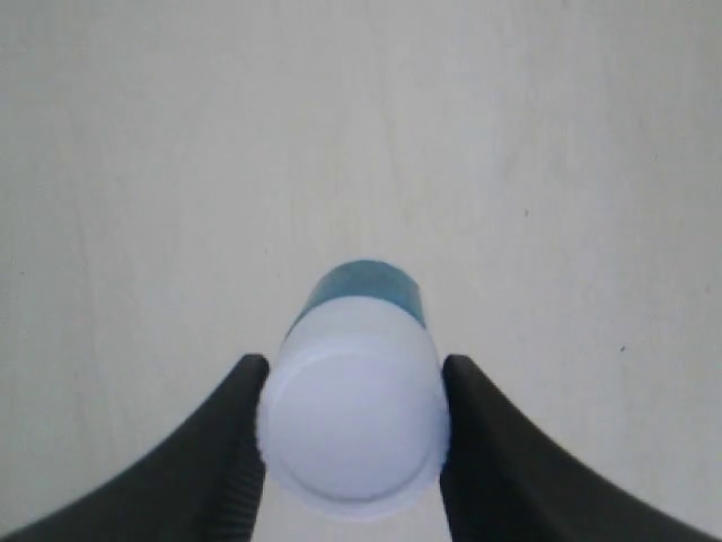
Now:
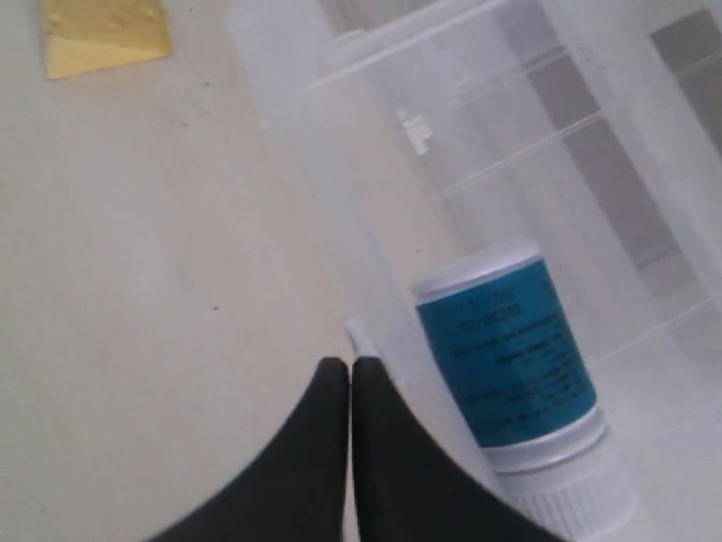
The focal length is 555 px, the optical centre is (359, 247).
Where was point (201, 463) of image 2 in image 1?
[472, 351]
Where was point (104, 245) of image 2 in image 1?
[457, 105]
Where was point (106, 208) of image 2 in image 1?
[472, 69]
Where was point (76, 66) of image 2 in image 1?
out of view
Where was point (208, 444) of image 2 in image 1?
[484, 336]
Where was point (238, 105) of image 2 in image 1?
[632, 18]
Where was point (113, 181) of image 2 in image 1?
[488, 45]
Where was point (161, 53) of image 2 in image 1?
out of view
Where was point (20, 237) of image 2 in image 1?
[386, 64]
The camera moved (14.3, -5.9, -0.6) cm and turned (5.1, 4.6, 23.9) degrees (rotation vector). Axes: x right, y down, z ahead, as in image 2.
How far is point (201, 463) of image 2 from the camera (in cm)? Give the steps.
Same point in image 1: (472, 351)
Lens distortion: small
Without the rotation = (472, 351) rotated by (-5.1, -4.6, -23.9) degrees = (471, 353)
Parallax in x = 471 - 201 = 270 px
Pixels from centre = 471 - 359 = 112 px
Depth = (focal length · move right - pixels from centre · move ahead) / parallax = (555 · 14.3 - 112 · (-0.6)) / 270 = (7936.5 - (-67.2)) / 270 = 8003.7 / 270 = 29.6 cm
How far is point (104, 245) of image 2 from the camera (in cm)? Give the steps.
Same point in image 1: (457, 105)
Lens distortion: small
Without the rotation = (457, 105) rotated by (-5.1, -4.6, -23.9) degrees = (357, 138)
Parallax in x = 357 - 104 = 253 px
Pixels from centre = 357 - 359 = -2 px
Depth = (focal length · move right - pixels from centre · move ahead) / parallax = (555 · 14.3 - (-2) · (-0.6)) / 253 = (7936.5 - 1.2) / 253 = 7935.3 / 253 = 31.4 cm
